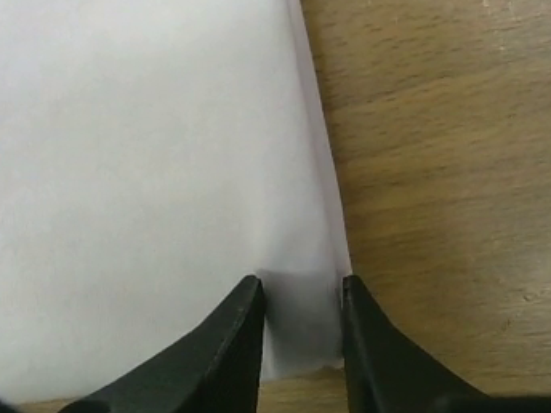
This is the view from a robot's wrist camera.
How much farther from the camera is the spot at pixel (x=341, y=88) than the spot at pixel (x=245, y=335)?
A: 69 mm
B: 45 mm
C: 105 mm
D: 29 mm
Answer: D
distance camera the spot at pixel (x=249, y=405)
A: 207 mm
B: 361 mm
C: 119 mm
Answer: C
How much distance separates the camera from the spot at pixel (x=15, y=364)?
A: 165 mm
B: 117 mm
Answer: A
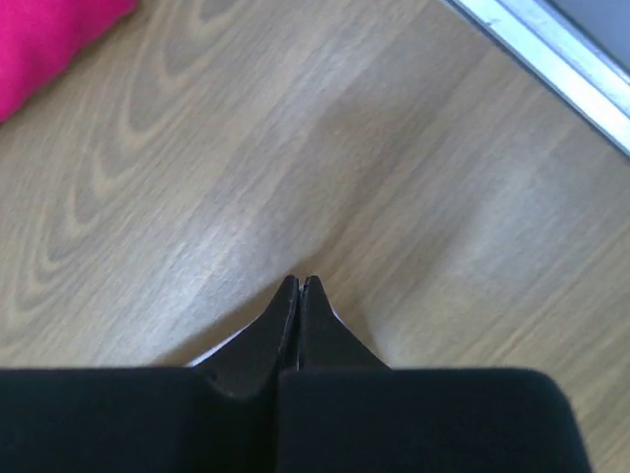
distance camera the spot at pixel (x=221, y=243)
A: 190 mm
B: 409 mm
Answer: A
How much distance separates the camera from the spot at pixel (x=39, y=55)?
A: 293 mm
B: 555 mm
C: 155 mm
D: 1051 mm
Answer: C
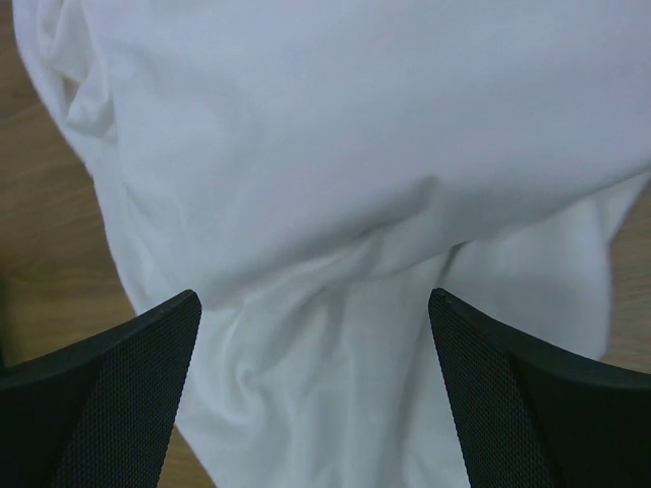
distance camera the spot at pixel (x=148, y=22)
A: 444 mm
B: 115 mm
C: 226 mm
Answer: C
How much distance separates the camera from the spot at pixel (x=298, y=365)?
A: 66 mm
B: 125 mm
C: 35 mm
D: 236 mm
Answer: D
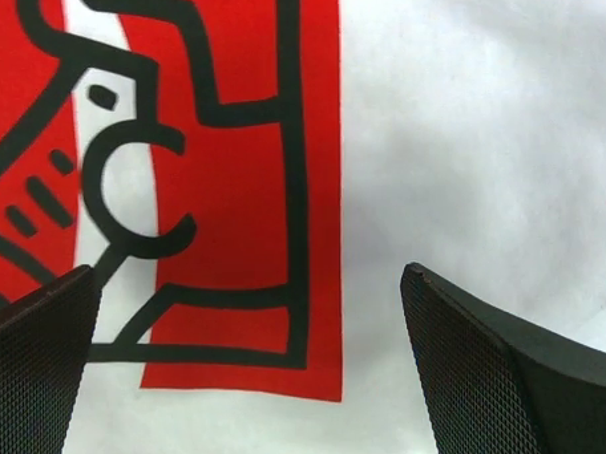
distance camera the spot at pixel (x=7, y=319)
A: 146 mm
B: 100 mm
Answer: B
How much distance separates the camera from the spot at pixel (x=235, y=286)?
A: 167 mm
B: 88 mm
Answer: A
